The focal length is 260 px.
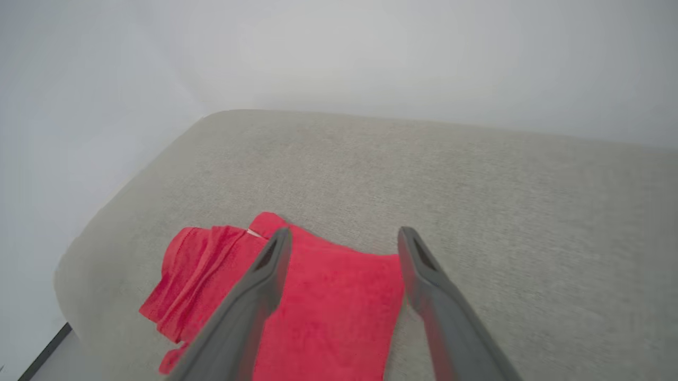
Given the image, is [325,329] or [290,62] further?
[290,62]

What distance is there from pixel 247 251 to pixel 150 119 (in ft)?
3.055

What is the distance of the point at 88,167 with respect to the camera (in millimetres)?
804

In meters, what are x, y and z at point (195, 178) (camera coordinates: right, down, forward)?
(-0.250, -0.017, 0.458)

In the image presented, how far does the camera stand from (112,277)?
0.378 metres

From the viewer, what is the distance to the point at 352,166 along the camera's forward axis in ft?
1.178

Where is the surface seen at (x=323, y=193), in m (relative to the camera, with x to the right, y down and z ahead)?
(-0.019, 0.007, 0.338)

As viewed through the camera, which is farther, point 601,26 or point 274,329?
point 601,26

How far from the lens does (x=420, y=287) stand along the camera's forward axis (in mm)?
84

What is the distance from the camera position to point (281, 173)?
1.285ft

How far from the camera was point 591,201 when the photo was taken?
0.244 meters

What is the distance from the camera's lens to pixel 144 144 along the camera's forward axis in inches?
36.11

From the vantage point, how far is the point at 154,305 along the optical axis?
0.767 feet

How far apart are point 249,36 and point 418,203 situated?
590 millimetres

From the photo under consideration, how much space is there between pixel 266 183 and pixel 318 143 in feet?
0.341

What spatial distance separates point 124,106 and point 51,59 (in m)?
0.209

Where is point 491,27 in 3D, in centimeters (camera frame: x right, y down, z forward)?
(23.4, -24.5, 38.9)

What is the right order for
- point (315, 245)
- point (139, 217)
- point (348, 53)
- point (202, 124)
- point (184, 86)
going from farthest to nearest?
point (184, 86)
point (202, 124)
point (348, 53)
point (139, 217)
point (315, 245)

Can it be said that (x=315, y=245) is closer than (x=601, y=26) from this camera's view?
Yes

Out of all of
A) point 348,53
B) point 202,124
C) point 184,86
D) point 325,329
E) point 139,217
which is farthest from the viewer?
point 184,86

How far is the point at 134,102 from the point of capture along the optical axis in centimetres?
86.2

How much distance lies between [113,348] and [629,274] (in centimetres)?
53.9

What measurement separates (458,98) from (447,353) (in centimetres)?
52.2
